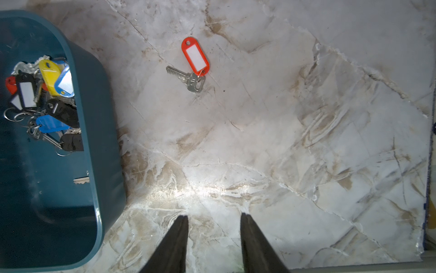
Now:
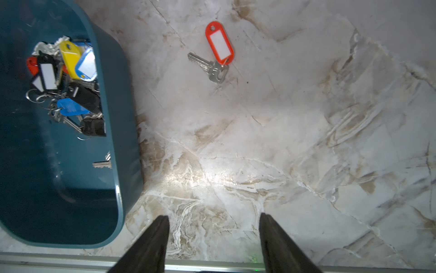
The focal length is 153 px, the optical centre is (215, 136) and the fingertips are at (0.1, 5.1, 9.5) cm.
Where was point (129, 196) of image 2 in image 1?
[110, 209]
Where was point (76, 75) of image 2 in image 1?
[56, 91]
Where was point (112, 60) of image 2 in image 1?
[90, 76]
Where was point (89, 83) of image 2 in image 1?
[69, 99]
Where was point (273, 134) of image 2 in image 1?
[252, 138]
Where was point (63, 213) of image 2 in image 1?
[39, 235]
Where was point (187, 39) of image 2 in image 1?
[165, 54]
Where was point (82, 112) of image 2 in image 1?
[62, 128]
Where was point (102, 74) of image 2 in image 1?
[78, 88]
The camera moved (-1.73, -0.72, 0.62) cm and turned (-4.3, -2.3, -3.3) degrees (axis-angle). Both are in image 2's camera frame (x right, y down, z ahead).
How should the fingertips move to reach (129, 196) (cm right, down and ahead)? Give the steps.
In image 1: (110, 209)
Lens distortion: small
Corrected for the turn = (110, 209) rotated by (4.3, 2.3, 3.3) degrees = (118, 188)
Shift in x = 118 − 129 = -11 px
Pixels from centre = 118 − 215 = -97 px
Depth = (focal length × move right − pixels from centre × move ahead) ÷ shift = (153 × (-1.73) − (-97) × 0.62) ÷ (-11) = (-264.69 − (-60.14)) ÷ (-11) = -204.55 ÷ (-11) = 18.6 cm
Right of the camera ≈ -10.4 cm
Down from the camera ≈ 6.8 cm
From the fingertips = (right, down, depth) − fingertips = (-10.4, 6.8, 18.6) − (0.1, 5.1, 9.5) = (-10.5, 1.7, 9.1) cm
Between the fingers? no
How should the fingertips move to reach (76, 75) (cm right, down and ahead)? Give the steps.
In image 1: (56, 91)
Lens distortion: small
Corrected for the turn = (56, 91) rotated by (4.3, 2.3, 3.3) degrees = (67, 71)
Shift in x = 67 − 76 = -9 px, too small to triangulate
Depth ≈ 19.4 cm
Right of the camera ≈ -17.6 cm
Down from the camera ≈ -7.2 cm
From the fingertips = (right, down, depth) − fingertips = (-17.6, -7.2, 19.4) − (0.1, 5.1, 9.5) = (-17.7, -12.3, 9.9) cm
Between the fingers? no
